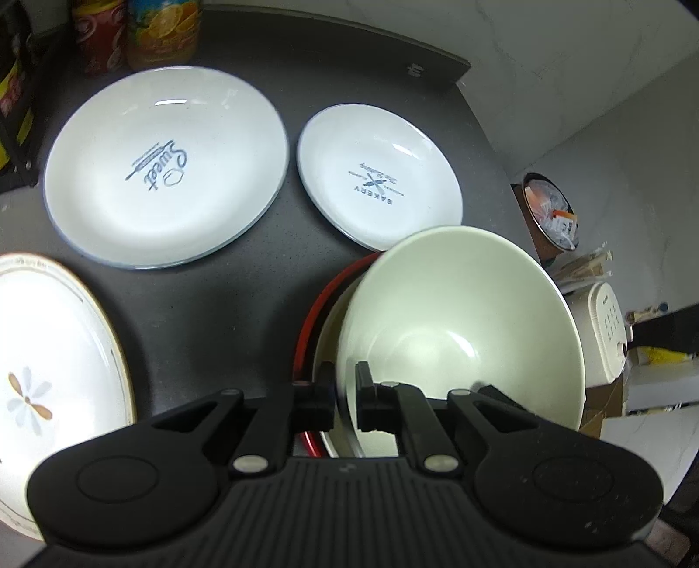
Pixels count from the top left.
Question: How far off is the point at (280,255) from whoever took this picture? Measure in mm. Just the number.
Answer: 249

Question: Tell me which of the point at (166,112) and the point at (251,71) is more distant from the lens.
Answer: point at (251,71)

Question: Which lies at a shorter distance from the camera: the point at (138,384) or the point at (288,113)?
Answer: point at (138,384)

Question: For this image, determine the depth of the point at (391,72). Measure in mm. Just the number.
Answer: 391

